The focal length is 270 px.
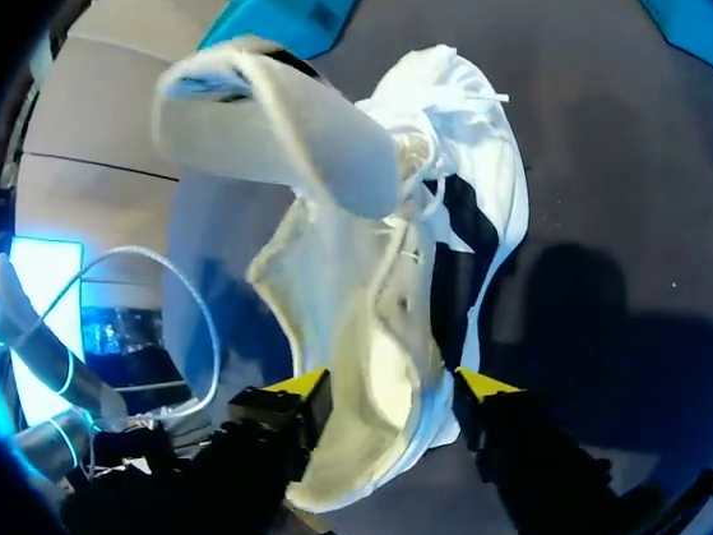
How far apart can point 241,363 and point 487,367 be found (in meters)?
0.32

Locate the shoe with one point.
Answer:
(388, 252)

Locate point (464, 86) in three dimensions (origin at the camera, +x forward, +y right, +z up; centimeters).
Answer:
(11.3, 5.5, 10.0)

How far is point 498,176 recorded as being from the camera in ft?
0.38

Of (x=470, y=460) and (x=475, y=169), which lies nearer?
(x=475, y=169)

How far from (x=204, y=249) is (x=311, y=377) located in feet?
1.42

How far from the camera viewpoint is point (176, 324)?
555mm

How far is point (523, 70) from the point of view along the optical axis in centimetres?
14.0

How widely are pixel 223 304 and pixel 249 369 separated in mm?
109

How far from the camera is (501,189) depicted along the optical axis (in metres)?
0.12

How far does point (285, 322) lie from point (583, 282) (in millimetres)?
171

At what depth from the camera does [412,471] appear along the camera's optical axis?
179mm

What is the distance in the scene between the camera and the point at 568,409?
11.6 cm

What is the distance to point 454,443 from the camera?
0.531 feet

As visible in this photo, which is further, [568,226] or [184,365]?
[184,365]

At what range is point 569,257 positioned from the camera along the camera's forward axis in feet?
0.42

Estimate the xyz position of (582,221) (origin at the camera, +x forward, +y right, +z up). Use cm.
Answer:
(12.2, 13.9, 3.0)

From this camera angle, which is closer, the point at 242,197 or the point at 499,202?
the point at 499,202
